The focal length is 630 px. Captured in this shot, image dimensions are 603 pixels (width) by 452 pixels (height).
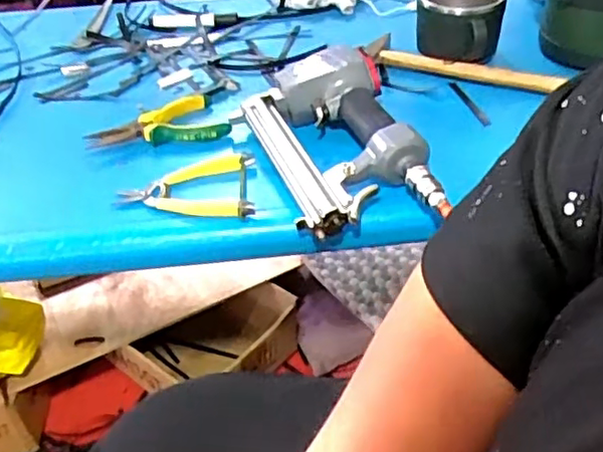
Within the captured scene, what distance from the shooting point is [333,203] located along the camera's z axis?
0.550 m

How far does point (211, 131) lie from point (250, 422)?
369 millimetres

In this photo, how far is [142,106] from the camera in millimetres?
774

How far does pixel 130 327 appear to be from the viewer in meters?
1.024

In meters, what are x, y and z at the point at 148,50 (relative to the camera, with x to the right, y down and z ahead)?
(-0.216, -0.247, 0.894)

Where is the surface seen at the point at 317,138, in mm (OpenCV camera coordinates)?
(17, -96, 691)

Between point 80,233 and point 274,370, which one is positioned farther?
point 274,370

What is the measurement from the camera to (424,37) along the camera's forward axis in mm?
792

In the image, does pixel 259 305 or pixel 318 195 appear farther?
pixel 259 305

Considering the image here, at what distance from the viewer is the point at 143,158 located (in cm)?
67.6

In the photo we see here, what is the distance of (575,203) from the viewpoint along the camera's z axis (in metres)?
0.272

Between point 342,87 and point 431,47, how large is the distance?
18.3 cm

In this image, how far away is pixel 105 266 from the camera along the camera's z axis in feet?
1.931

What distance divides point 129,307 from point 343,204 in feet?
1.914

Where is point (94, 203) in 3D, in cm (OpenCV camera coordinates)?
(-20.0, -2.2, 61.5)

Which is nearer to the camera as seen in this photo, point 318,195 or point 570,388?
point 570,388

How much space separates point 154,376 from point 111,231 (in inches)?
17.58

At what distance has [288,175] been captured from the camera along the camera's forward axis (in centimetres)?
60.3

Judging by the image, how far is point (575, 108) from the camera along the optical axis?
276 millimetres

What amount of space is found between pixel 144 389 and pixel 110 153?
0.505 meters

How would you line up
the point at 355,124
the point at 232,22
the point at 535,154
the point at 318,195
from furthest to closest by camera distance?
the point at 232,22 > the point at 355,124 > the point at 318,195 > the point at 535,154

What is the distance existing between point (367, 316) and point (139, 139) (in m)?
0.493

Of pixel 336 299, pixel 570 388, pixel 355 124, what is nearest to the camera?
pixel 570 388
